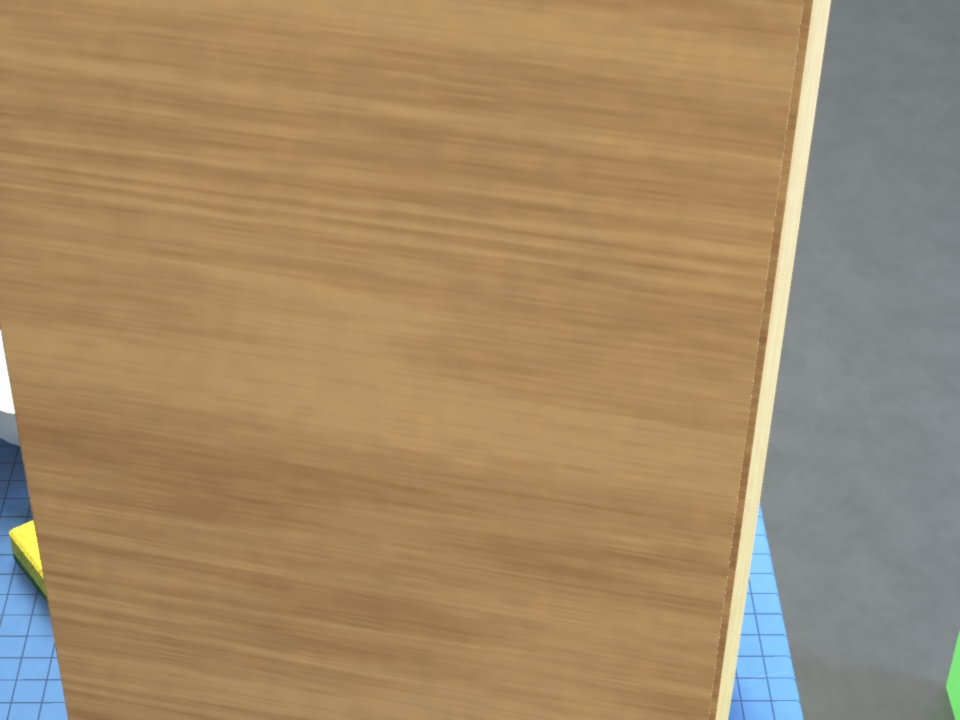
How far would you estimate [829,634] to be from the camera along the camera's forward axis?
2.110m

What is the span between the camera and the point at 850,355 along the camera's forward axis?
8.256 ft

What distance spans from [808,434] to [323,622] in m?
1.736

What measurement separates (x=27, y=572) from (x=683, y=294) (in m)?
0.713

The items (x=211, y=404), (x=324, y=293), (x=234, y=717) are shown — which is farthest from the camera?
(x=234, y=717)

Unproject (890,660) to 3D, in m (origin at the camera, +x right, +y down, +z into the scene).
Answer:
(0.451, 0.330, 2.080)

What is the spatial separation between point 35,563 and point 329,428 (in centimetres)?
57.1

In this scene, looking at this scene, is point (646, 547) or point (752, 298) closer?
point (752, 298)

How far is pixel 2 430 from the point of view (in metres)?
1.231

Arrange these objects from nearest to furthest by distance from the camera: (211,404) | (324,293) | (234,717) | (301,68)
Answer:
(301,68) < (324,293) < (211,404) < (234,717)

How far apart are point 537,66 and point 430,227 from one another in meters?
0.069

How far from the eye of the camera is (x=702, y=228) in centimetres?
57.2

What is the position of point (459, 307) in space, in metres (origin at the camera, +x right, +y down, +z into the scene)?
(-0.007, -0.017, 0.610)

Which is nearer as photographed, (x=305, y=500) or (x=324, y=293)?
(x=324, y=293)

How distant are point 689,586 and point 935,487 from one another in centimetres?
171.9

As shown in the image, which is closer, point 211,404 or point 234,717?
point 211,404

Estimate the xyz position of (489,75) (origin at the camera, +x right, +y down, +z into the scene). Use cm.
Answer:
(0.3, -8.4, 55.6)

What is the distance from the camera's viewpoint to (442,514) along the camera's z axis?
2.188 ft

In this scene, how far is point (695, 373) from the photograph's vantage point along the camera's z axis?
60.5 cm

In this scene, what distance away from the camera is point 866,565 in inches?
86.57

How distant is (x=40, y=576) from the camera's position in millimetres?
1166

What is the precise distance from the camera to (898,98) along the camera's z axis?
10.040ft
